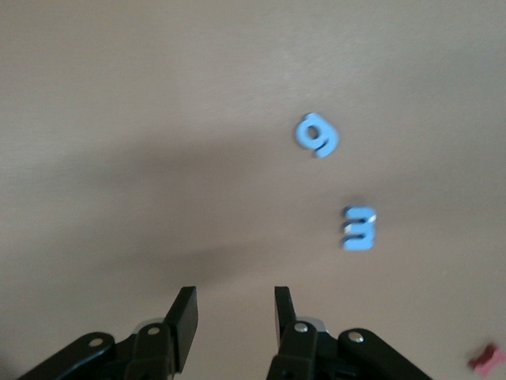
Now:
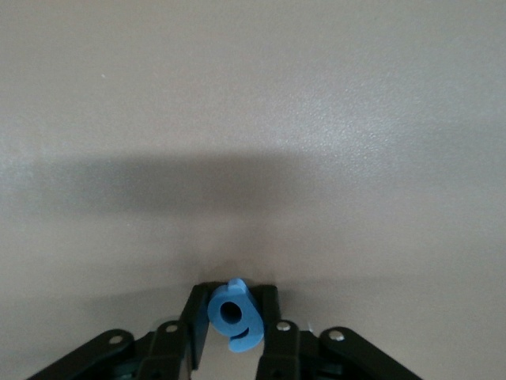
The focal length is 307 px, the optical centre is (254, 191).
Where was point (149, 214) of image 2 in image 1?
[259, 76]
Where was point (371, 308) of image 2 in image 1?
[408, 115]
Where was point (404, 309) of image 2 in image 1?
[428, 112]
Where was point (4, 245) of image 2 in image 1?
[163, 117]
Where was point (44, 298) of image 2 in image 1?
[195, 149]
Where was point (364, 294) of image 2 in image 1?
[403, 107]
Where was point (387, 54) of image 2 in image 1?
out of view
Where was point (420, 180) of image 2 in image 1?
[430, 23]
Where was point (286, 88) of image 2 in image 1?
out of view
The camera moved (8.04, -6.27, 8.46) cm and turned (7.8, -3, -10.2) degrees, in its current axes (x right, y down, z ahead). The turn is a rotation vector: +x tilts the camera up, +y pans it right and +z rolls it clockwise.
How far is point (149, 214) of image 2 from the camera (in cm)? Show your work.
Same point in image 1: (259, 76)
Lens distortion: small
Corrected for the turn = (259, 76) rotated by (-7.8, 3, 10.2) degrees = (290, 125)
Parallax in x = 290 - 149 = 141 px
Pixels from centre = 290 - 254 = 36 px
Depth = (focal length × move right - pixels from centre × move ahead) / parallax = (307 × 8.04 - 36 × 8.46) / 141 = (2468.28 - 304.56) / 141 = 2163.72 / 141 = 15.3 cm
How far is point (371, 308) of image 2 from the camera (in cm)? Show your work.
Same point in image 1: (408, 115)
Lens distortion: small
Corrected for the turn = (408, 115) rotated by (-7.8, 3, 10.2) degrees = (433, 186)
Parallax in y = 186 - 308 = -122 px
Pixels from centre = 186 - 191 = -5 px
Depth = (focal length × move down - pixels from centre × move ahead) / parallax = (307 × (-6.27) - (-5) × 8.46) / (-122) = (-1924.89 - (-42.3)) / (-122) = -1882.59 / (-122) = 15.4 cm
